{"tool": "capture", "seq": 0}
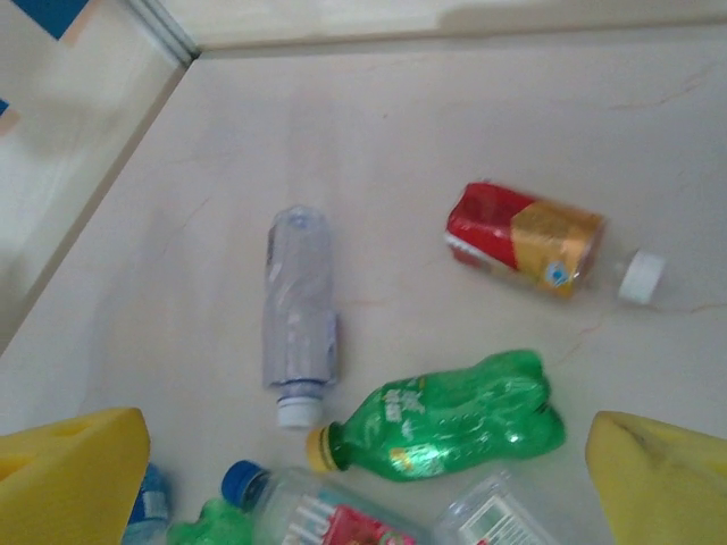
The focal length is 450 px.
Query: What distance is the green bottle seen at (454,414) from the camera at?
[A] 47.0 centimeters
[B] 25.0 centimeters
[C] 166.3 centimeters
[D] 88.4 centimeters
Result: B
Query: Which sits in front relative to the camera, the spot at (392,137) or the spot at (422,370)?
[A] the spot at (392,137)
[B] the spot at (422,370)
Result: B
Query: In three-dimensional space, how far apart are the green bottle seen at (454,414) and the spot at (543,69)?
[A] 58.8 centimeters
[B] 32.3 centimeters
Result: B
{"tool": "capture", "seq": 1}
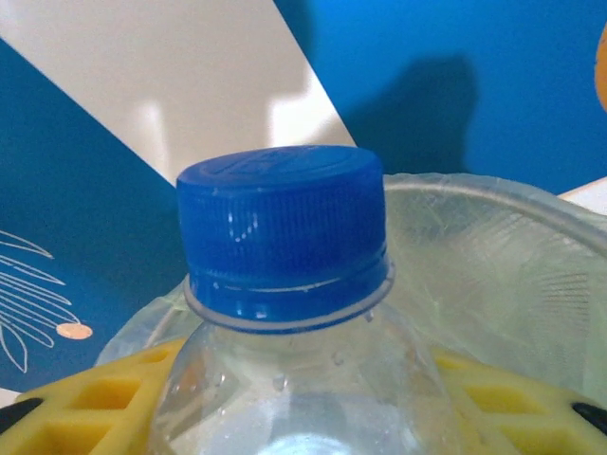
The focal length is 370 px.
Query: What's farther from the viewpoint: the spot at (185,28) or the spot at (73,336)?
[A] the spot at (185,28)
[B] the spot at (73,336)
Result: B
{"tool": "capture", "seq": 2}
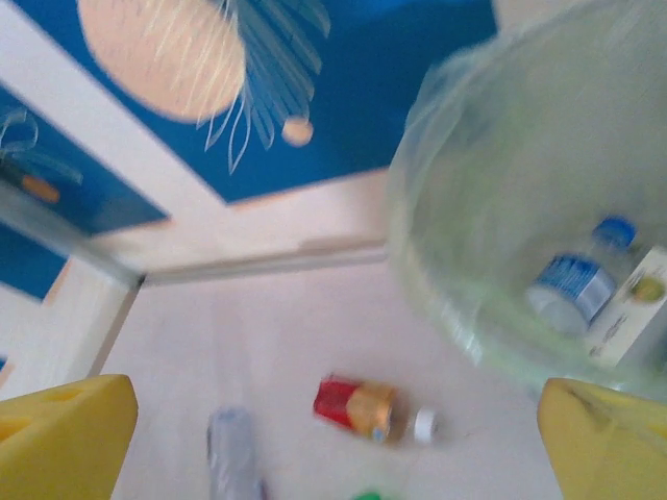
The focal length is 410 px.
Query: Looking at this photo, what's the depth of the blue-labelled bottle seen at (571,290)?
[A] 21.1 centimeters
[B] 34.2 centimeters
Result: B
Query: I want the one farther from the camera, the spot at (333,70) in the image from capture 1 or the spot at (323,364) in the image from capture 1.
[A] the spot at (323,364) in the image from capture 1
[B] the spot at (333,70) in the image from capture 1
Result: B
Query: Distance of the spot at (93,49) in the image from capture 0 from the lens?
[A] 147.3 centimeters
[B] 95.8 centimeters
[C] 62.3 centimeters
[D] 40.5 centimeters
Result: C
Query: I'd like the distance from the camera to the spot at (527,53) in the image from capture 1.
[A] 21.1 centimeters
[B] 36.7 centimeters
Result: A
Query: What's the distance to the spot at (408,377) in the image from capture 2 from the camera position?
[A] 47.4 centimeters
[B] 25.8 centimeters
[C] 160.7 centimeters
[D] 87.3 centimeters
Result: A
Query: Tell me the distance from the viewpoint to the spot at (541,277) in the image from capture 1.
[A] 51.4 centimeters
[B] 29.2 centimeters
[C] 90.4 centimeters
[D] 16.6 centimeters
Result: D
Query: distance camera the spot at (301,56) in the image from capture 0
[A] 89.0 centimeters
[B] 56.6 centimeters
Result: B
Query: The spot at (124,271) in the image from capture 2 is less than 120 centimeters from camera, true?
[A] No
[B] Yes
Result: B
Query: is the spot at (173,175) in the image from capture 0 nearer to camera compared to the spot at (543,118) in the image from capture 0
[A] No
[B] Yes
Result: A
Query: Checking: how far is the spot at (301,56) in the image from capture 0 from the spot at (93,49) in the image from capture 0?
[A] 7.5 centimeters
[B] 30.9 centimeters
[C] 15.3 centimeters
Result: B
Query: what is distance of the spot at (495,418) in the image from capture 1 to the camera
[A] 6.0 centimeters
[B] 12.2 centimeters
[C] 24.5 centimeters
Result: A
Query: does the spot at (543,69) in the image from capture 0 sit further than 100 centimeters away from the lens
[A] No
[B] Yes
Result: A
